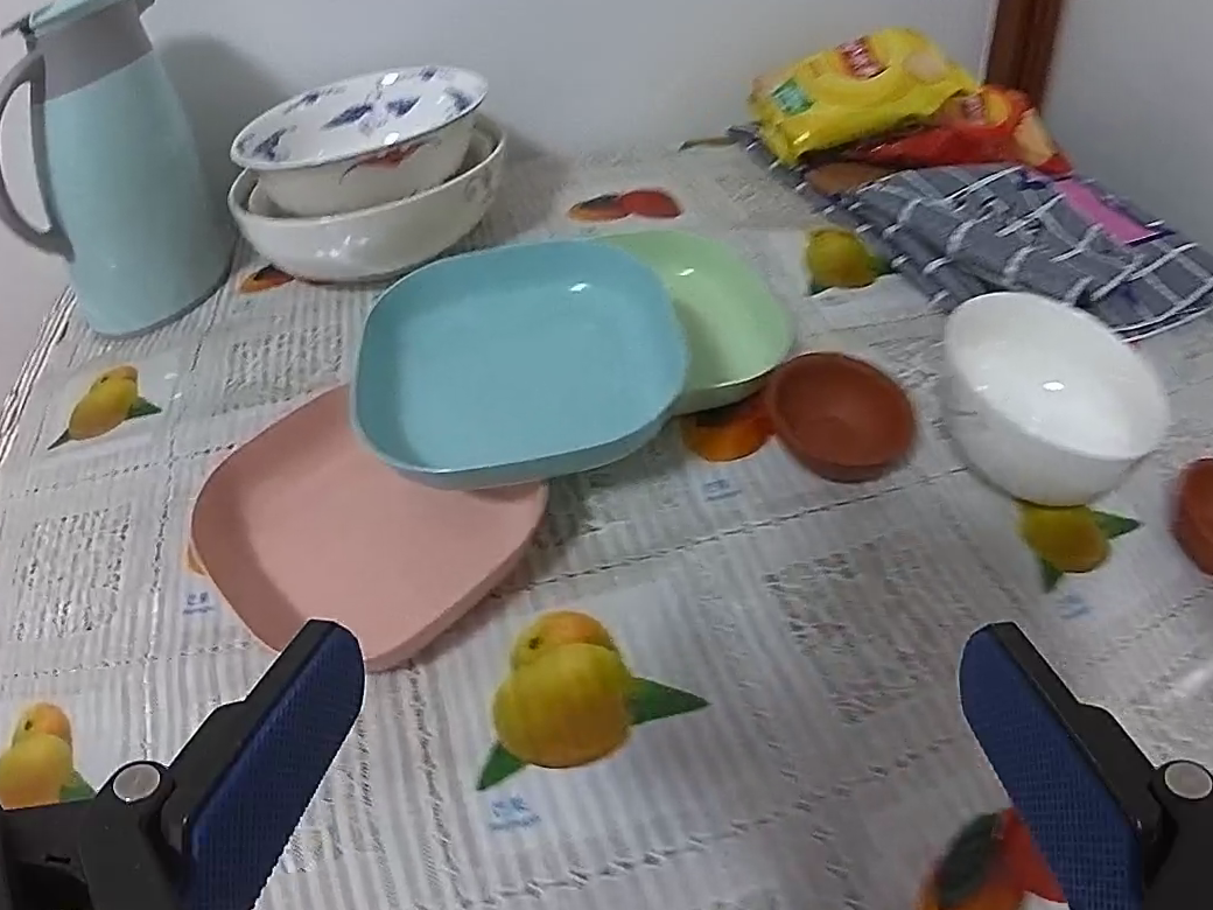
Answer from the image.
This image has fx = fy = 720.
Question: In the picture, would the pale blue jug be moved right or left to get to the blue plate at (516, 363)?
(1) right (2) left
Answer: 1

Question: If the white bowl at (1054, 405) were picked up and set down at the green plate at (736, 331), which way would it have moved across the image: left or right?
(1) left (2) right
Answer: 1

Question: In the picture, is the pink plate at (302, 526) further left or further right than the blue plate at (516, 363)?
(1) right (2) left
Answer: 2

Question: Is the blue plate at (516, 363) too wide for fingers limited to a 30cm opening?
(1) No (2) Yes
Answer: 1

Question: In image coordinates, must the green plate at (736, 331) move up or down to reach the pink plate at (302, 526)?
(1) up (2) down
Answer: 2

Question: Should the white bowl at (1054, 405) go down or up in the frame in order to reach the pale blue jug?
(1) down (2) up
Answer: 2

